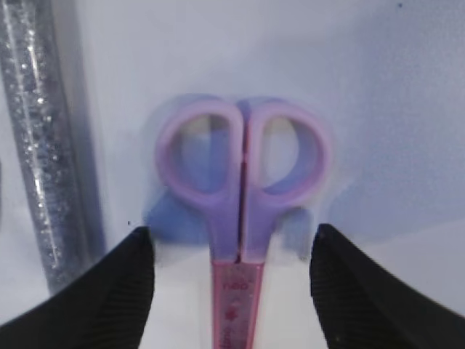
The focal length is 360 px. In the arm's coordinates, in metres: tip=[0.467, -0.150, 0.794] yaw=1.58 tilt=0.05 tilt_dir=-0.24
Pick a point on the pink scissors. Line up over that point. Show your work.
Pink scissors: pixel (241, 212)
Going straight down, the gripper lands at: (230, 235)
Offset right in the image ≈ 0.003 m
Offset up in the image ≈ 0.010 m
Image right, in the arm's axes = (cos(yaw), sin(yaw)) = (cos(1.58), sin(1.58)) = (-0.009, 1.000)
Image up, in the arm's axes = (-sin(yaw), cos(yaw)) = (-1.000, -0.009)
Move = offset right × image right + offset up × image up = 0.003 × (-0.009, 1.000) + 0.010 × (-1.000, -0.009) = (-0.010, 0.003) m
Goal = tip + move = (0.467, -0.150) + (-0.010, 0.003) = (0.457, -0.147) m
Length of the move = √((-0.010)² + 0.003²) = 0.010 m
Already lined up (within 0.02 m)? 0.010 < 0.02, so yes
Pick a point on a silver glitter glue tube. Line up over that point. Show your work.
Silver glitter glue tube: pixel (30, 63)
Going straight down, the gripper lands at: (230, 235)
Offset right in the image ≈ -0.051 m
Offset up in the image ≈ 0.057 m
Image right, in the arm's axes = (cos(yaw), sin(yaw)) = (cos(1.58), sin(1.58)) = (-0.009, 1.000)
Image up, in the arm's axes = (-sin(yaw), cos(yaw)) = (-1.000, -0.009)
Move = offset right × image right + offset up × image up = -0.051 × (-0.009, 1.000) + 0.057 × (-1.000, -0.009) = (-0.057, -0.052) m
Goal = tip + move = (0.467, -0.150) + (-0.057, -0.052) = (0.410, -0.202) m
Length of the move = √((-0.057)² + (-0.052)²) = 0.077 m
Already lined up (within 0.02 m)? 0.077 ≥ 0.02, so no
